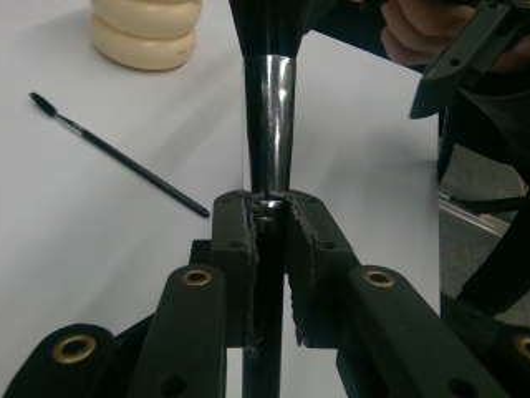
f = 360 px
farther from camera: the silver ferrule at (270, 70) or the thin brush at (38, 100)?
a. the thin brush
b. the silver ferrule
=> a.
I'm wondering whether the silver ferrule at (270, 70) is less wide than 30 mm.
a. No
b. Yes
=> b.
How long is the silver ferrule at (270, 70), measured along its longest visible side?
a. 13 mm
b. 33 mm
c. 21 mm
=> b.
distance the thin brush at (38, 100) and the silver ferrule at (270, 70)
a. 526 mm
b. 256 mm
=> b.
